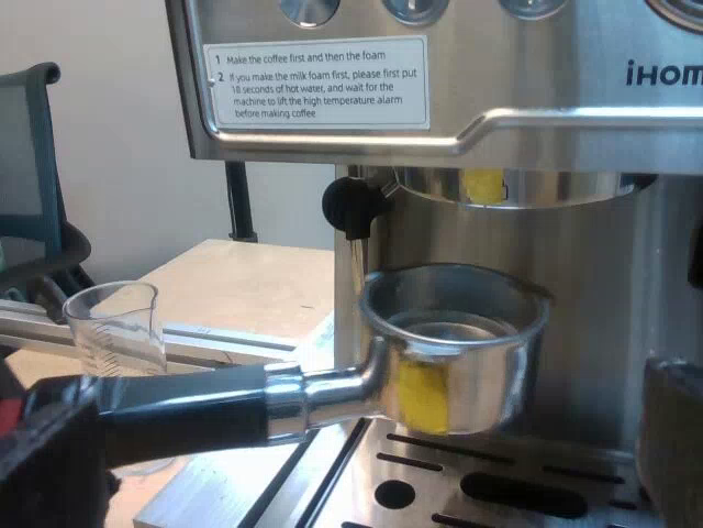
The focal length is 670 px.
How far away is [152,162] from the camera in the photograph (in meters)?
1.308

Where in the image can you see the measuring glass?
(115, 325)

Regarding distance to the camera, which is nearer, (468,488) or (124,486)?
(468,488)

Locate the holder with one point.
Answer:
(456, 341)

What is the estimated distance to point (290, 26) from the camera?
19.7cm

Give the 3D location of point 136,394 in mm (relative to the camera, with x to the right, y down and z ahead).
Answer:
(-69, 36, 207)

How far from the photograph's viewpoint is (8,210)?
120.6cm

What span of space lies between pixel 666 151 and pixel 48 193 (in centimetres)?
117.6

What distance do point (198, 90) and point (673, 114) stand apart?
5.54 inches

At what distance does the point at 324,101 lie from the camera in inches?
8.02

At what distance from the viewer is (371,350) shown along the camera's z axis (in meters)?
0.219

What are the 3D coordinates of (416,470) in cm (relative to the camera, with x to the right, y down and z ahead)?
(2.7, 9.5, 32.8)

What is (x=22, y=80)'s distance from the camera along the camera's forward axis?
1.114 m

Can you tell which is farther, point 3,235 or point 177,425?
point 3,235

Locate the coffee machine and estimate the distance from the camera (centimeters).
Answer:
[549, 143], 18.5 centimeters

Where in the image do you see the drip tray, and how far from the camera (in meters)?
[494, 484], 0.318 meters

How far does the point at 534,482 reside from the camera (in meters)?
0.318

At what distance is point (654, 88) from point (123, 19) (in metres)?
1.210

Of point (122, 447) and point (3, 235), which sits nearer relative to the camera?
point (122, 447)

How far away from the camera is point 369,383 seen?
21.8 cm

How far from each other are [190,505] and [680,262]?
0.249 meters
